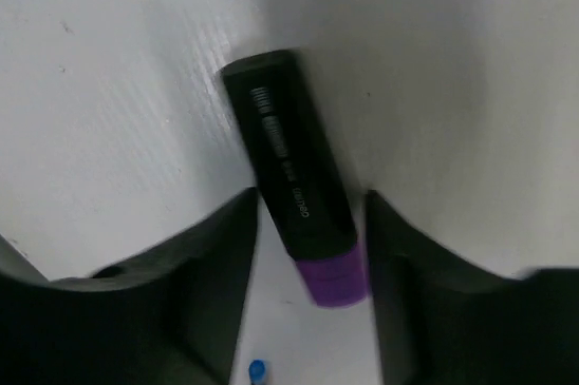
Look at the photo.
Judging by eye, the purple cap is 15.2 centimetres from the camera.
The lateral offset of the purple cap from the gripper fingertips is 0.9 centimetres to the right.
